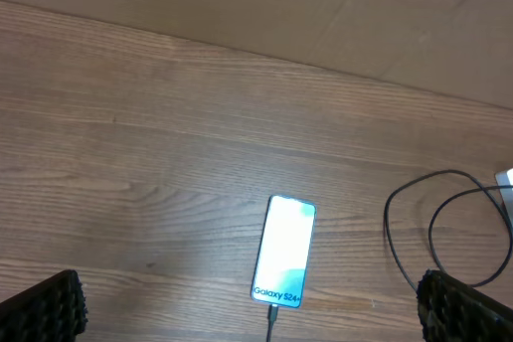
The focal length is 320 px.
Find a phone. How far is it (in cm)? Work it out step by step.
Pixel: (286, 239)
Opposite edges: (274, 303), (293, 199)
Apparent span = sqrt((293 - 274)^2 + (303 - 199)^2) = 106 px
Real span: about 15.7 cm
Distance = focal length * real span / apparent span = 320 * 15.7 / 106 = 47.4 cm
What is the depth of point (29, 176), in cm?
44.5
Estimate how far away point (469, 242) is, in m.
0.563
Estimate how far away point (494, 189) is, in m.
0.597
